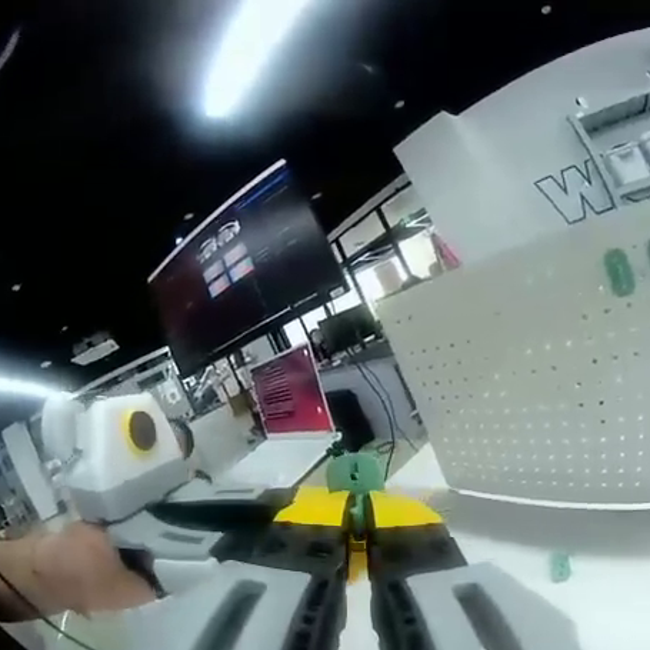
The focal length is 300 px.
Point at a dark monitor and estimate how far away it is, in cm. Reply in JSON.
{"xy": [346, 329], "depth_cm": 324.5}
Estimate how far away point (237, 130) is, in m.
1.693
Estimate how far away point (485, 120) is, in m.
1.981
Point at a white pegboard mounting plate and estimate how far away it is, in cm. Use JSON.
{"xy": [566, 393], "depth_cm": 28.5}
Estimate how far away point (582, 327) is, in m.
0.248
